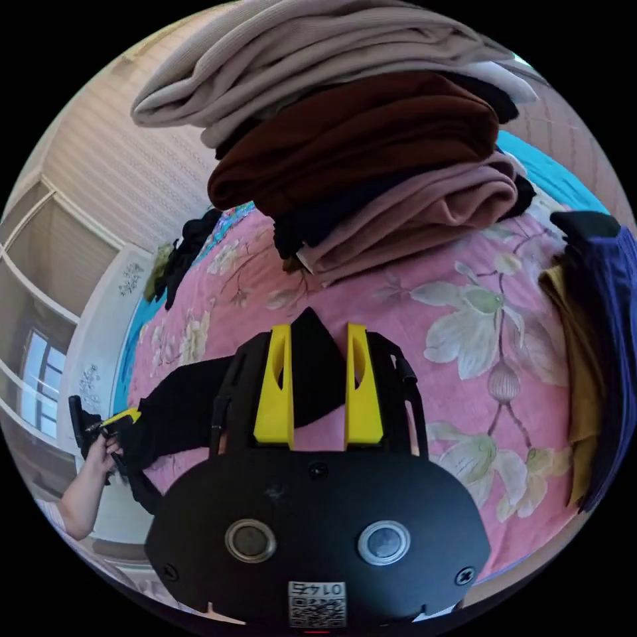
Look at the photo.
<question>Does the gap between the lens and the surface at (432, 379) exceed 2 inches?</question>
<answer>yes</answer>
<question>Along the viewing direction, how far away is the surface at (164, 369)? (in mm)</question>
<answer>roughly 408 millimetres</answer>
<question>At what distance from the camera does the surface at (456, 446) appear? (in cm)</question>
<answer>roughly 9.9 centimetres</answer>
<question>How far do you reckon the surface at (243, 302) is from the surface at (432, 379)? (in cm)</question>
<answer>roughly 29.2 centimetres</answer>
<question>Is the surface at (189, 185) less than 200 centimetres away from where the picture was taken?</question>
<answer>yes</answer>
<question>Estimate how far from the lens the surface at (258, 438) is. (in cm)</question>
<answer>roughly 5.7 centimetres</answer>
